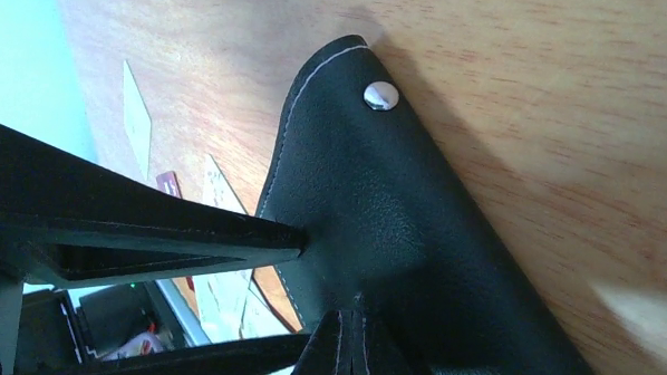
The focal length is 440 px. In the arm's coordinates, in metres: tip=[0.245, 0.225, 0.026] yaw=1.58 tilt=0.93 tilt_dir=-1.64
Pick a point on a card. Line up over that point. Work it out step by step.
Card: pixel (137, 123)
Where the gripper would land: (352, 334)
Error right in the picture ≈ -0.282 m
Error up in the picture ≈ -0.015 m, after correcting for the viewing angle (in raw pixels, the point is above the landing spot)
Picture right, in the arm's axes = (cos(yaw), sin(yaw)) = (cos(1.58), sin(1.58)) = (-0.009, 1.000)
Picture up, in the arm's axes = (-sin(yaw), cos(yaw)) = (-1.000, -0.009)
Move = error right × picture right + error up × picture up = -0.282 × (-0.009, 1.000) + (-0.015) × (-1.000, -0.009) = (0.018, -0.282) m
Target = tip + move = (0.245, 0.225) + (0.018, -0.282) = (0.263, -0.057) m
Length of the move = √(0.018² + (-0.282)²) = 0.283 m
Lined up to begin with (within 0.02 m)? 0.283 ≥ 0.02, so no
